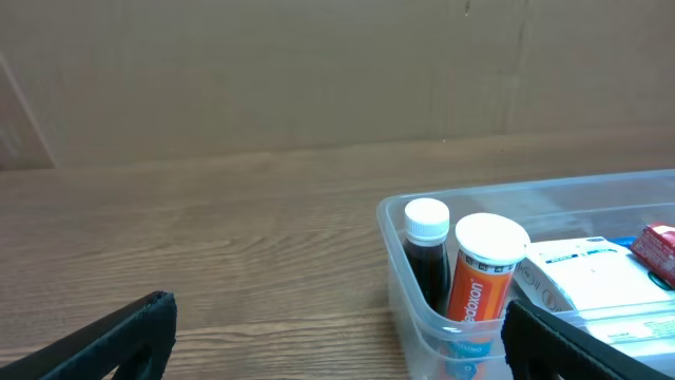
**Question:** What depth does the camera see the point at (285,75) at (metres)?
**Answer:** Somewhere near 0.563 m.

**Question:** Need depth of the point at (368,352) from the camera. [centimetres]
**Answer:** The camera is 26.6 cm from the point at (368,352).

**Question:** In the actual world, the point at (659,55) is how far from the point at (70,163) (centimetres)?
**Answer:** Straight line: 105.9 cm.

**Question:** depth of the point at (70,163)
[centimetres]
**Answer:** Maybe 59.7 cm.

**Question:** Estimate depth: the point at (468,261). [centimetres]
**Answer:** It's roughly 16.4 cm from the lens.

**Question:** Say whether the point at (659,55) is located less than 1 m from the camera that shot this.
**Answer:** Yes

